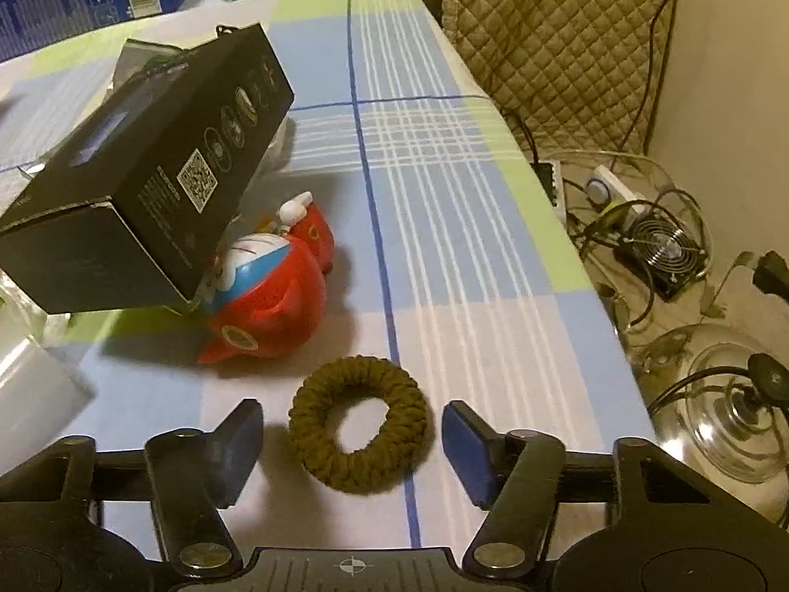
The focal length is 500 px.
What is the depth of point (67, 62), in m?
0.436
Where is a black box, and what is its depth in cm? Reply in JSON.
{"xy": [124, 218], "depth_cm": 12.6}
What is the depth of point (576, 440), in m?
0.163
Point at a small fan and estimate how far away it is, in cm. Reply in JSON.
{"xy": [656, 249], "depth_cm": 60.4}
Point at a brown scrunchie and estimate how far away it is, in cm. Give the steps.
Pixel: (366, 470)
Opposite edges: (300, 459), (417, 386)
Apparent size = √((417 - 300)² + (459 - 386)²) = 138 px
Physical size ≈ 4.6 cm
Depth = focal length × physical size / apparent size = 500 × 4.6 / 138 = 16.7 cm
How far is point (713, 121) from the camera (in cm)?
59.5
